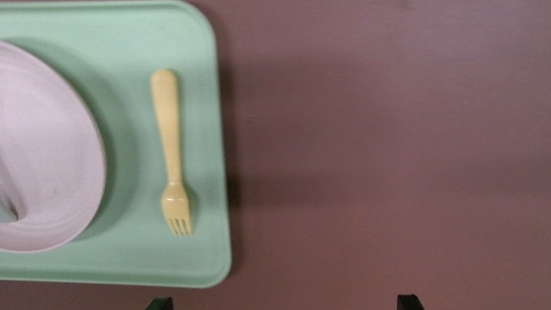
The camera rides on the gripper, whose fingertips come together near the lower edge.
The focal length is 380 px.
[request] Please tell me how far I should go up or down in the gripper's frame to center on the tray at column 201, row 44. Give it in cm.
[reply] up 14.0 centimeters
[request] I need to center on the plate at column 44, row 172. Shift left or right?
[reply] left
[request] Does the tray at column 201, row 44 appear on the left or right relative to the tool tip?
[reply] left
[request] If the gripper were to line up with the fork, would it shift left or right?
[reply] left
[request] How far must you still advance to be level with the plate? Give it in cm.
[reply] about 20.4 centimeters
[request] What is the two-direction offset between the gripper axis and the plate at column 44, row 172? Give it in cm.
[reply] left 24.3 centimeters, up 2.8 centimeters
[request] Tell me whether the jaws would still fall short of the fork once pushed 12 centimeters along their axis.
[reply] yes
